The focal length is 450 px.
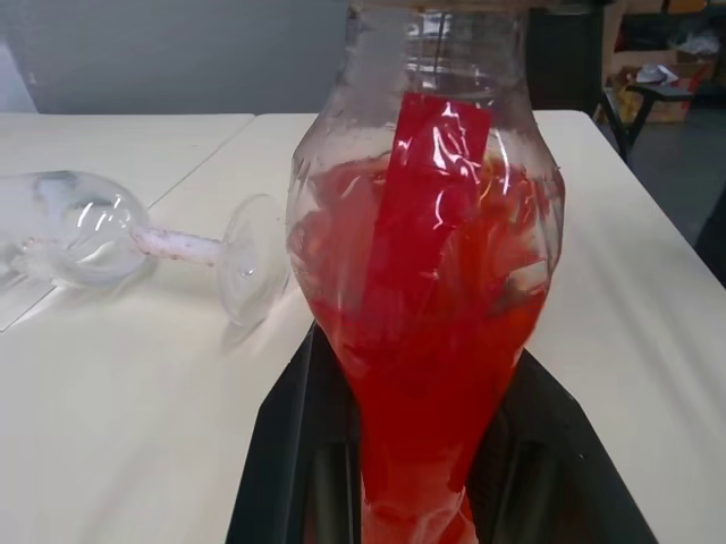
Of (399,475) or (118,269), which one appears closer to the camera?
(399,475)

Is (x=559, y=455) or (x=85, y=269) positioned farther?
(x=85, y=269)

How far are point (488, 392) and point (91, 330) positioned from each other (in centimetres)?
25.4

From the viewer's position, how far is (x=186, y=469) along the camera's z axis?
0.176 m

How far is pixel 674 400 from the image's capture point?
7.53 inches

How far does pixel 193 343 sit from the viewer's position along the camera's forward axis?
0.236 m

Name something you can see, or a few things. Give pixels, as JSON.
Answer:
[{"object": "red drink", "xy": [431, 339]}, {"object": "wine glass", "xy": [81, 227]}]

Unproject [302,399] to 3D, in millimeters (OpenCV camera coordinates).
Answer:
(-9, 19, 62)

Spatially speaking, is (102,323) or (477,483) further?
(102,323)

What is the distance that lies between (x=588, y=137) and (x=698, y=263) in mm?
179

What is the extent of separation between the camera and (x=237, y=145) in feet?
1.614

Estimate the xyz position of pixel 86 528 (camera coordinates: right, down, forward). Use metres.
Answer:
(-0.100, 0.095, 0.159)

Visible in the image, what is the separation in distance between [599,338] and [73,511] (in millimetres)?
240

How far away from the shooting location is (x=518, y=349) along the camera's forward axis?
0.066 m

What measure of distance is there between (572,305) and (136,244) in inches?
10.20

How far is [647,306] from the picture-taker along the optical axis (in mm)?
240

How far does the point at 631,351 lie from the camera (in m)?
0.215

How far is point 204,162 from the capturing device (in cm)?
45.6
